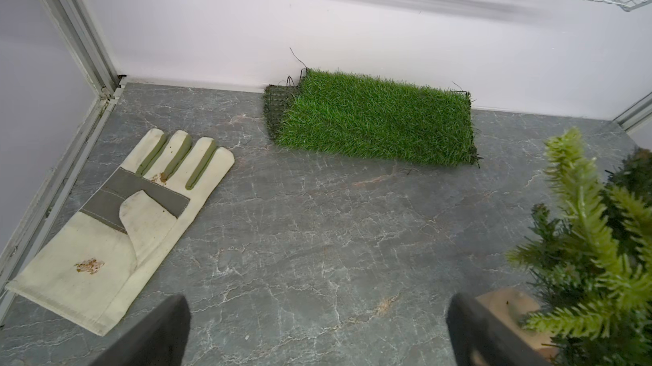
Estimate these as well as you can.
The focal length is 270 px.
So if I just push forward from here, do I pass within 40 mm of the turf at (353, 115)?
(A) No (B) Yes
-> A
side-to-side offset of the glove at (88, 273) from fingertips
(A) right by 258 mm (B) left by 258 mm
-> B
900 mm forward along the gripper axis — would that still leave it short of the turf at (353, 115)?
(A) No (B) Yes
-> A
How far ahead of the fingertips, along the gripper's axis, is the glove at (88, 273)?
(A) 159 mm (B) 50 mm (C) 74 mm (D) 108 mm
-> A
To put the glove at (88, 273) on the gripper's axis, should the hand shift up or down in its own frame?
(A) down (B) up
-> A
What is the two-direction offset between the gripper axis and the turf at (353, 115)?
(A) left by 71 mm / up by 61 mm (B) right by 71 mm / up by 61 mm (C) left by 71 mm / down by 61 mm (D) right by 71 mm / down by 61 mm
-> D
